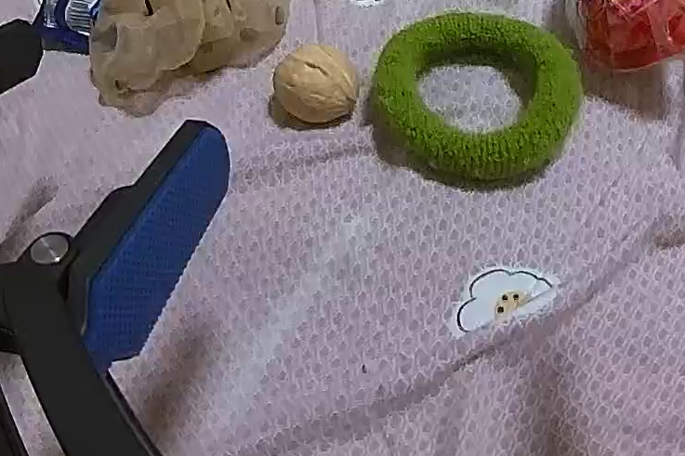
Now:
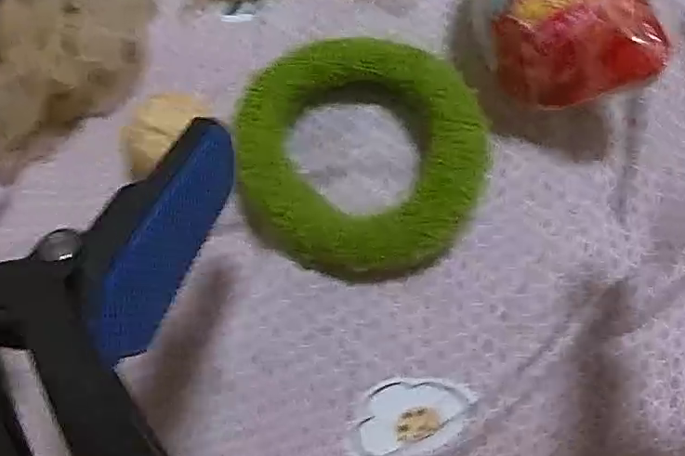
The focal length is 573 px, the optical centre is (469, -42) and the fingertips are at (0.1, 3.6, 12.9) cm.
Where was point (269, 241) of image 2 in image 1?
[396, 160]
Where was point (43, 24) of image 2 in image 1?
out of view
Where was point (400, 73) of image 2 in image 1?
[512, 38]
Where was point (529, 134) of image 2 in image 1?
[607, 95]
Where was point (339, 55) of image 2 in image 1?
[464, 23]
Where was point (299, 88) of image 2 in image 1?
[431, 46]
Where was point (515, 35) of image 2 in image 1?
[603, 8]
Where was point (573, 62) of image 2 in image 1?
[647, 30]
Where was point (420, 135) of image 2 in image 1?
[522, 89]
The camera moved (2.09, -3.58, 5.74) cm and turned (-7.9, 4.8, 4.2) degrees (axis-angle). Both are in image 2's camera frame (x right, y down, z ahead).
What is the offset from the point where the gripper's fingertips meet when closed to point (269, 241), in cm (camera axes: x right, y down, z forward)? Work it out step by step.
Same point in image 1: (396, 160)
Lens distortion: too large to triangulate
Depth by eye ≈ 14.8 cm
Right of the camera ≈ -6.0 cm
Down from the camera ≈ 8.4 cm
Offset = (right, down, depth) − fingertips = (-6.0, 8.4, 14.8) − (0.1, 3.6, 12.9) = (-6.1, 4.8, 1.9) cm
Between the fingers? no
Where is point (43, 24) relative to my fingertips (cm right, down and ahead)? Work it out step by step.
Same point in image 1: out of view, so can't triangulate
Depth by eye ≈ 16.8 cm
Right of the camera ≈ -15.8 cm
Down from the camera ≈ 2.5 cm
Offset = (right, down, depth) − fingertips = (-15.8, 2.5, 16.8) − (0.1, 3.6, 12.9) = (-15.9, -1.1, 3.9) cm
Between the fingers? no
